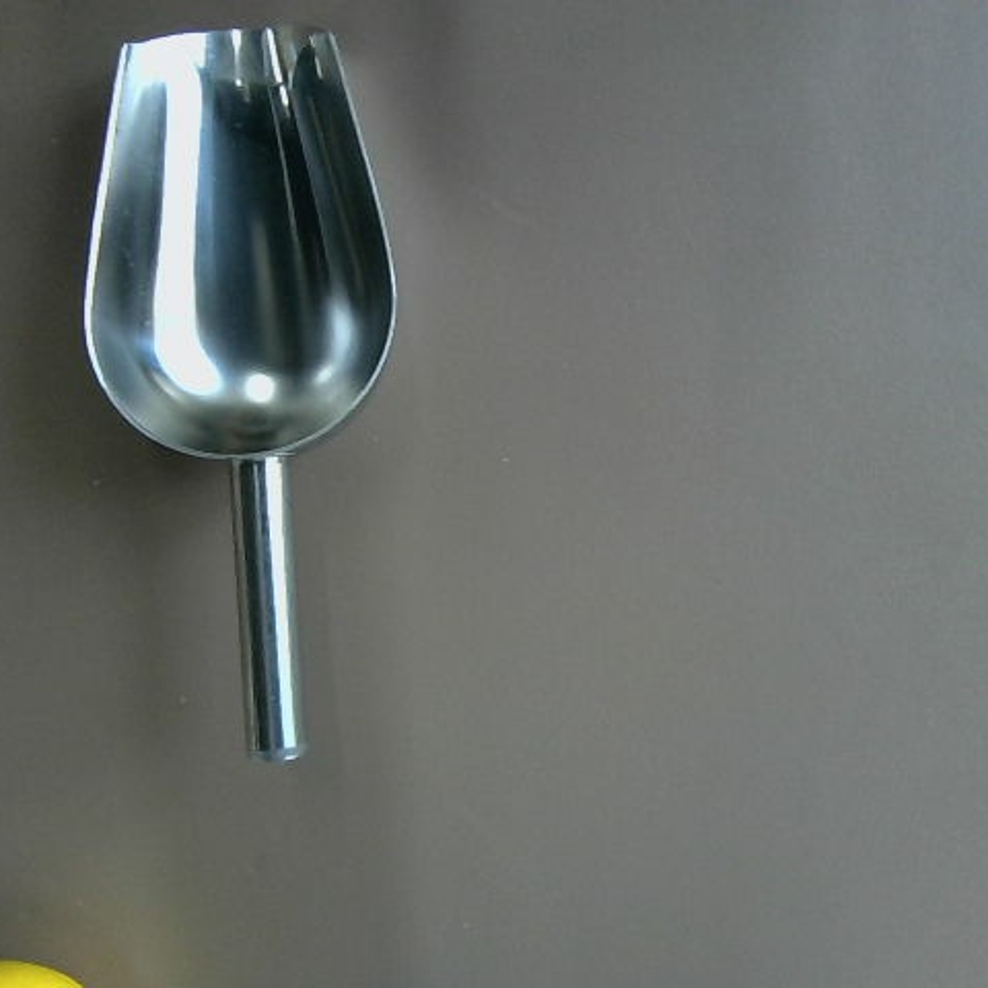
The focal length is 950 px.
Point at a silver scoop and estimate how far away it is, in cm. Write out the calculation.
Pixel: (237, 289)
Edges: (96, 375), (359, 401)
Apparent size = √((359 - 96)² + (401 - 375)²) = 264 px
Actual size ≈ 7.9 cm
Distance from the camera = focal length · actual size / apparent size = 950 · 7.9 / 264 = 28.4 cm
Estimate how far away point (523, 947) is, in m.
0.361
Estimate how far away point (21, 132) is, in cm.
32.5
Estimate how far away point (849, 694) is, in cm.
34.8
